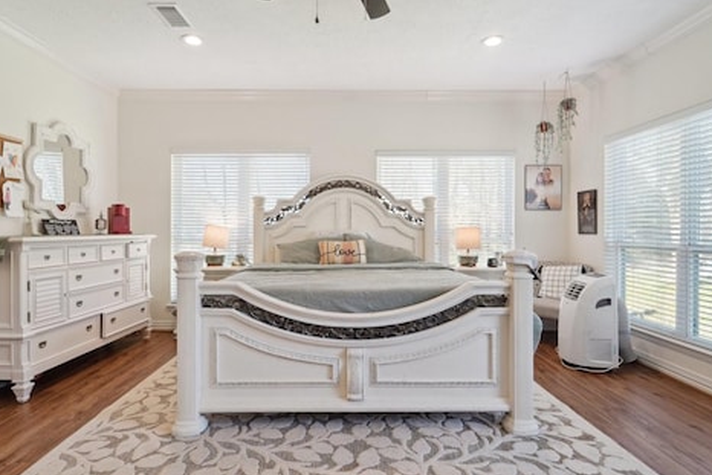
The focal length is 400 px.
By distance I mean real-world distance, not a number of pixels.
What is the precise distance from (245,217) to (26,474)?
9.99 ft

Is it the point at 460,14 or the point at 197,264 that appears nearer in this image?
the point at 197,264

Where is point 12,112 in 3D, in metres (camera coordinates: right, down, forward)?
(-2.80, -1.03, 3.15)

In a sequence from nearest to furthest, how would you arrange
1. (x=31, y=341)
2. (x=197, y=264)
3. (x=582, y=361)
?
(x=197, y=264) < (x=31, y=341) < (x=582, y=361)

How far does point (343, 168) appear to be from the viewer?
464cm

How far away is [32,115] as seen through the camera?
3357mm

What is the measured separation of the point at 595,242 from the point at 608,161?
843 millimetres

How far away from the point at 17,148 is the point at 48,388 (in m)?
1.94

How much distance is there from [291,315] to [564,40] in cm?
315

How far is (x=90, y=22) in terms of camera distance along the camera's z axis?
9.76 feet

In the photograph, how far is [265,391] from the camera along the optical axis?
236cm

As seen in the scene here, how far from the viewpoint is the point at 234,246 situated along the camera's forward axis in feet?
15.1

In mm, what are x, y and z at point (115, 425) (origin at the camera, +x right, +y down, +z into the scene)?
(-1465, 1138, 2418)

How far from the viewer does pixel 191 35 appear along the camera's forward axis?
3.20 metres

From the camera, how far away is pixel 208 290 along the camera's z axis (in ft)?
7.57

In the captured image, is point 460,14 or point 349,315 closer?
point 349,315

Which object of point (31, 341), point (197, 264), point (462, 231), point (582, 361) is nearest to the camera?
point (197, 264)

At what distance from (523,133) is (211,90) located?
3636mm

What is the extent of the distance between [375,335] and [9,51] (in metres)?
3.63

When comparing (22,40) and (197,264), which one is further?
(22,40)

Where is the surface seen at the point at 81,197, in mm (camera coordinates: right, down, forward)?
(-2786, -408, 3959)

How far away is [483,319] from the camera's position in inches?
95.1

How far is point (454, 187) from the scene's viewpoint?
471 centimetres
